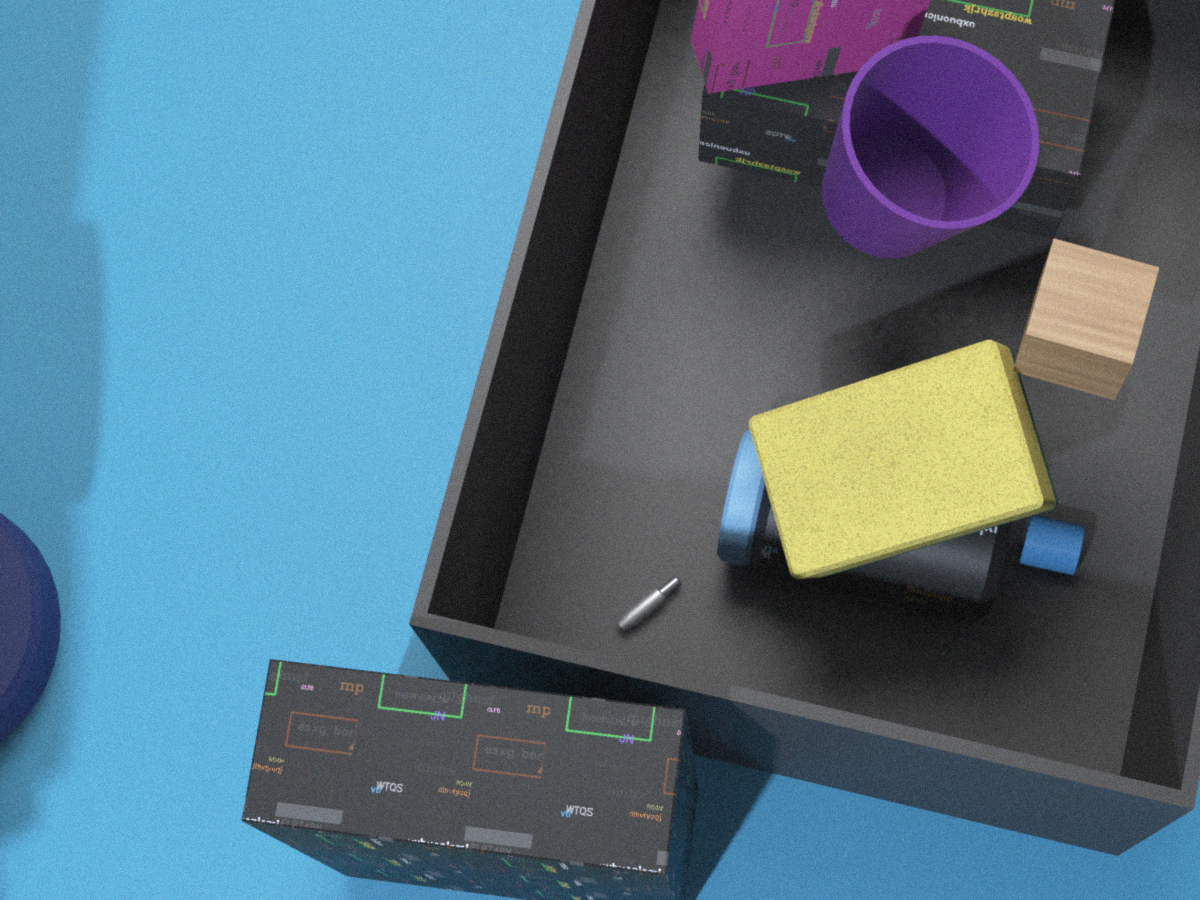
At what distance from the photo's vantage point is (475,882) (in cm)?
90.8

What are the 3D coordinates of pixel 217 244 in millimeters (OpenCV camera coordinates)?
(-188, -101, 1068)

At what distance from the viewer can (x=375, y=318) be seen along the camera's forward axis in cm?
105.1

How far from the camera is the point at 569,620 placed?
1.000 m

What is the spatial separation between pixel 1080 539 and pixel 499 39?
0.380 meters

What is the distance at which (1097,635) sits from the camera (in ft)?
3.225

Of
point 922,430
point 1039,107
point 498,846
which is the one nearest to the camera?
point 498,846

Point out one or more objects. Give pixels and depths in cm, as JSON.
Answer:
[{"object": "cap", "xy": [1051, 544], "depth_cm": 97.3}, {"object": "cube", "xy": [1086, 319], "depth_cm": 85.8}]

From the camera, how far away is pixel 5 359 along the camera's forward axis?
41.64 inches

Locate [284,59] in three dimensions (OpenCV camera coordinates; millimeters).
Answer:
(-159, -196, 1093)

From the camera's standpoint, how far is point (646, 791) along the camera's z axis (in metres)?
0.765

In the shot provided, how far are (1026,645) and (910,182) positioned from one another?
217mm

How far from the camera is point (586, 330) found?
3.411 feet

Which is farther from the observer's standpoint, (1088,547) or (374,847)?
(1088,547)

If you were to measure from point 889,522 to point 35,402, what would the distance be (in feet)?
1.394

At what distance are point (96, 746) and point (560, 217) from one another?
326mm

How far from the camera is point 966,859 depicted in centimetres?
96.2

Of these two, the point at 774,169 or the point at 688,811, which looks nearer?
the point at 688,811
